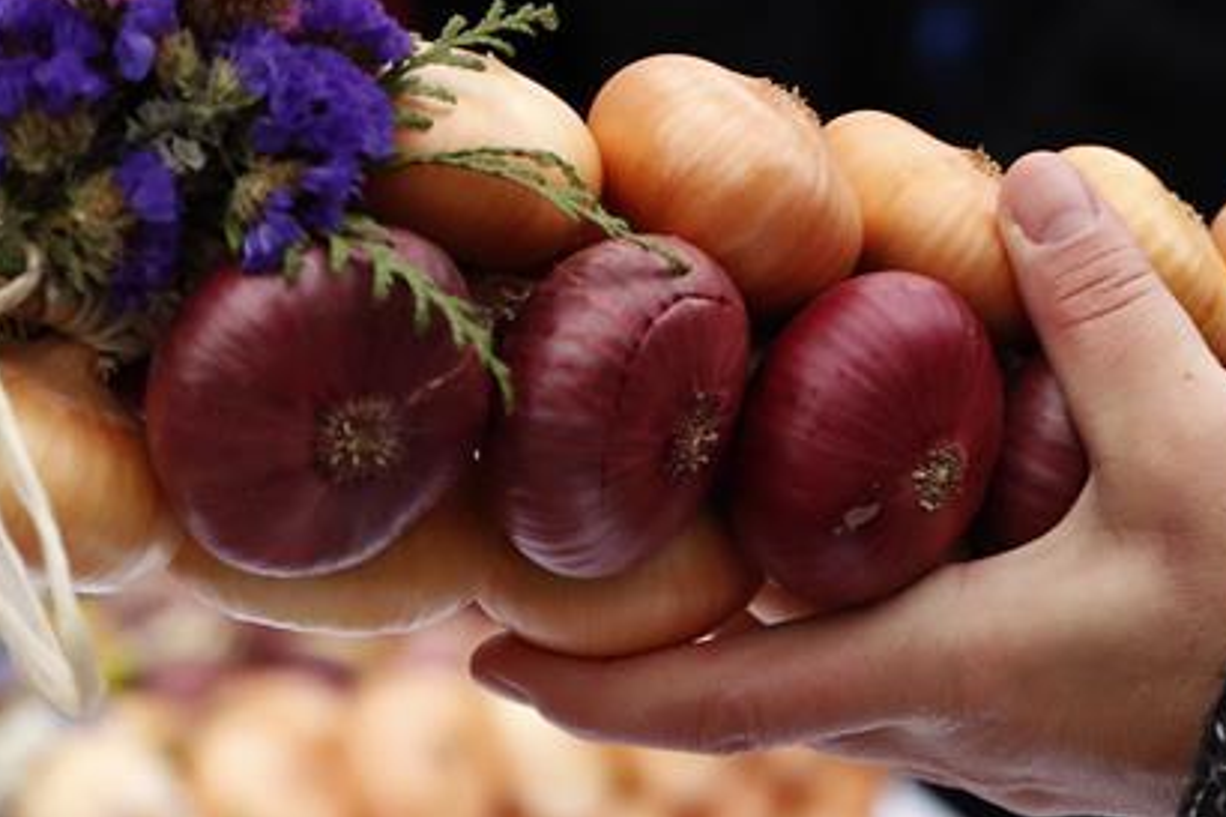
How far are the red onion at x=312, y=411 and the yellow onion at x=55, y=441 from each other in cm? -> Best guess: 4.5 cm.
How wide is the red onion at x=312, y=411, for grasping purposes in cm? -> About 6.3 cm, judging by the image.
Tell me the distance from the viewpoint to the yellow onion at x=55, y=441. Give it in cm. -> Approximately 73.8 cm.
